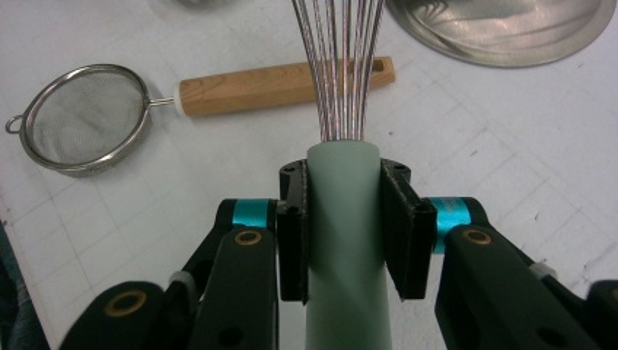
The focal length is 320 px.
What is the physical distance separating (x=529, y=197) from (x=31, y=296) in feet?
0.827

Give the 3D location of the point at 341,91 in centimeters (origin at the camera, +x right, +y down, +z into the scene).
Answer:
(1.0, -2.6, 9.7)

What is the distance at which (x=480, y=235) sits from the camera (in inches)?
2.73

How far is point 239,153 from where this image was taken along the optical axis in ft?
0.576

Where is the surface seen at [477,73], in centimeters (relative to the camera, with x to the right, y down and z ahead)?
(9.8, -5.9, 18.2)

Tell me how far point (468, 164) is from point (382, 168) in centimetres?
9.4

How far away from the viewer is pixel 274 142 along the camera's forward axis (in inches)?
6.95

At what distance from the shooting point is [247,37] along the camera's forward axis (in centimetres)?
20.5

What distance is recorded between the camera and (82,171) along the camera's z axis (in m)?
0.163

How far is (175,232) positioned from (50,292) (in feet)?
0.221

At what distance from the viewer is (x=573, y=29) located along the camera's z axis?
180mm

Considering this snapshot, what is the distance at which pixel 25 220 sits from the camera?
17.2 centimetres

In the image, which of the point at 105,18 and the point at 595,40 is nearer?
the point at 595,40

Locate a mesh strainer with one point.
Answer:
(80, 121)

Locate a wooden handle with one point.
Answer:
(284, 88)

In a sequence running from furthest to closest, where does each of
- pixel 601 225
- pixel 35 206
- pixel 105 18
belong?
1. pixel 105 18
2. pixel 35 206
3. pixel 601 225

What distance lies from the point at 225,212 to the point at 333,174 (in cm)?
3.0

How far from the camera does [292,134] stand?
0.582 ft

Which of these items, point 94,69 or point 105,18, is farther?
point 105,18
